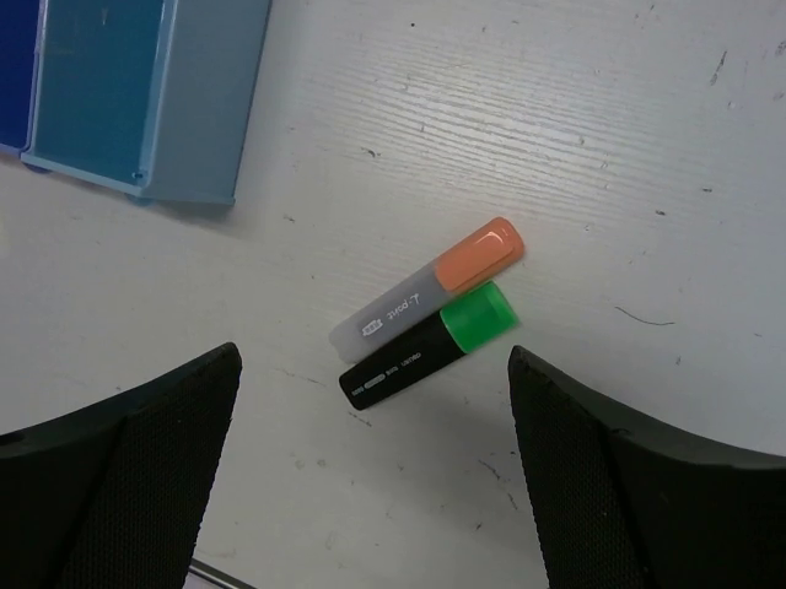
the teal bin @ (x=145, y=86) offset from gripper (L/R) (metres): left by 0.143
the teal bin @ (x=145, y=86) forward distance from tips along the gripper's pointing direction (metres): 0.196
claw tip to the blue bin @ (x=22, y=54) distance (metres): 0.242
gripper tip distance to the orange-capped grey marker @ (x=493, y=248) (metres): 0.116
